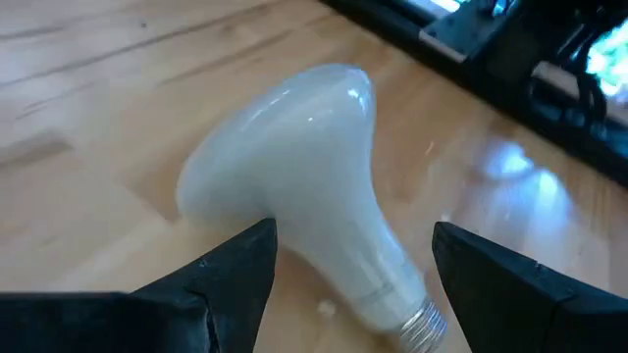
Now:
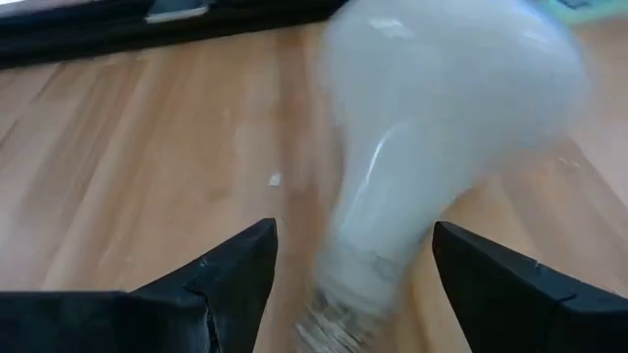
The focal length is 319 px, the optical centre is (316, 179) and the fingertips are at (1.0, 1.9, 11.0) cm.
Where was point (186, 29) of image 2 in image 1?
[433, 58]
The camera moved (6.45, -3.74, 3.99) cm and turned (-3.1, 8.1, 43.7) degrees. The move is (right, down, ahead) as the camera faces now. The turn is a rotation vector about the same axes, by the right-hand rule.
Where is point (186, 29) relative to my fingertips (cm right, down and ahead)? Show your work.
Match in image 1: (433, 58)
Lens distortion: small
With the camera's turn undone = (433, 58) rotated by (3.1, -8.1, -43.7) degrees = (269, 10)
Parallax in x = 269 - 186 = 83 px
Pixels from centre = 269 - 316 = -47 px
Depth = (focal length * move right - pixels from centre * move ahead) / parallax = (319 * 6.45 - (-47) * 3.99) / 83 = (2057.55 - (-187.53)) / 83 = 2245.08 / 83 = 27.0 cm
Right of the camera: about -11.2 cm
Down from the camera: about -12.9 cm
Offset = (right, down, depth) - fingertips = (-11.2, -12.9, 27.0) - (1.0, 1.9, 11.0) = (-12.2, -14.8, 16.0) cm
Between the fingers? no
